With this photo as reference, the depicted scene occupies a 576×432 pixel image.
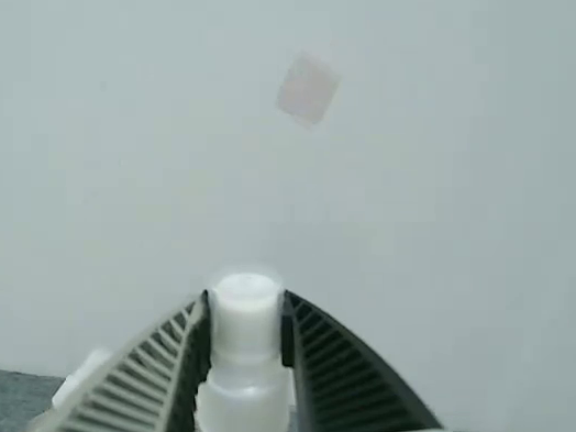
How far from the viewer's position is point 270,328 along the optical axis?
0.128 meters

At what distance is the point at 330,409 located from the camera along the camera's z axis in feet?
0.285

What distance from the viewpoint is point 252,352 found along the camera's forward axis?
0.128 meters

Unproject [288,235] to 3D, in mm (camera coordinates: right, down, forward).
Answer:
(1, 22, 557)

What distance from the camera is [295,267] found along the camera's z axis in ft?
1.917

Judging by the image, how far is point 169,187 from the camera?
0.480 m

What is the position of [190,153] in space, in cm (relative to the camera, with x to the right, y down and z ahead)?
(-9.3, -6.0, 47.2)

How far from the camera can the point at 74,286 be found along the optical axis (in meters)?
0.503

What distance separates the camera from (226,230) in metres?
0.522

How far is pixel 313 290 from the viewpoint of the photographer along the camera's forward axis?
610 millimetres

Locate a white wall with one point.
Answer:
(420, 178)
